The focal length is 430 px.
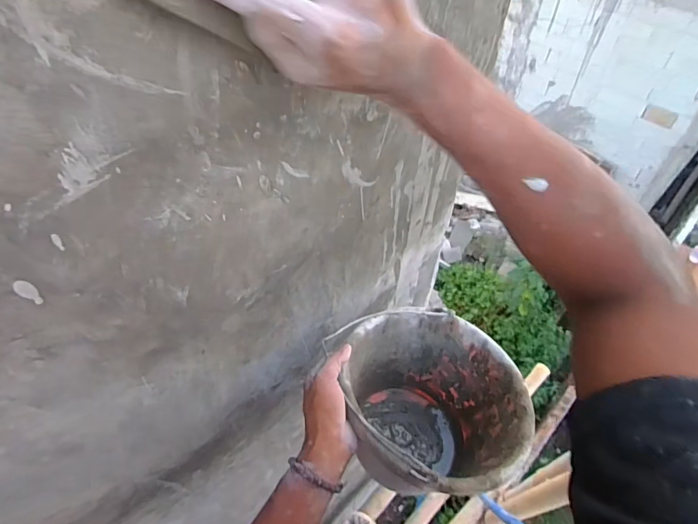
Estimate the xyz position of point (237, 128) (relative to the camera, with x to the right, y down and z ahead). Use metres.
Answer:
(-0.084, -0.100, 0.320)

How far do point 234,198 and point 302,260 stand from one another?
14.1 centimetres

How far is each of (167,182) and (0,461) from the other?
25.9 cm

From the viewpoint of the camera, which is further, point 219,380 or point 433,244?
point 433,244

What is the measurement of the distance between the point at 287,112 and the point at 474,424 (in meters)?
0.495

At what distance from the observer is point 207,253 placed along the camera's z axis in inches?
14.56

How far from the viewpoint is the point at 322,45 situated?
23.5cm

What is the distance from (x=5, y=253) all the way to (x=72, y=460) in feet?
0.769

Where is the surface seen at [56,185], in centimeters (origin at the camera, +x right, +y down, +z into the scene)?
(-17.4, -4.5, 25.3)

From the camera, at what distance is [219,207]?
0.352 m

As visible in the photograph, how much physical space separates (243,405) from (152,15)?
1.528 feet

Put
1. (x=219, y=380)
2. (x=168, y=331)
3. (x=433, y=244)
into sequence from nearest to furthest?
(x=168, y=331)
(x=219, y=380)
(x=433, y=244)

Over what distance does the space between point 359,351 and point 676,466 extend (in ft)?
1.260

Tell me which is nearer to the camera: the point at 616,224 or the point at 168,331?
the point at 616,224

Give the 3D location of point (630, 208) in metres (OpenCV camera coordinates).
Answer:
(0.205, -0.039, 0.310)

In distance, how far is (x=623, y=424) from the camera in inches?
10.38

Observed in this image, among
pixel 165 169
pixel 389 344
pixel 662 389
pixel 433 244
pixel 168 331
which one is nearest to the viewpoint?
pixel 662 389

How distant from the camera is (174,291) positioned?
0.367 metres

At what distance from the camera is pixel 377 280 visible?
0.654 metres

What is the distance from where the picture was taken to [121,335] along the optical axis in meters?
0.352

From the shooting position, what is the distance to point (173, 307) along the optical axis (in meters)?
0.375

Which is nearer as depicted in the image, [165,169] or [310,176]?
[165,169]

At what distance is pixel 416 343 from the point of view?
0.641 metres
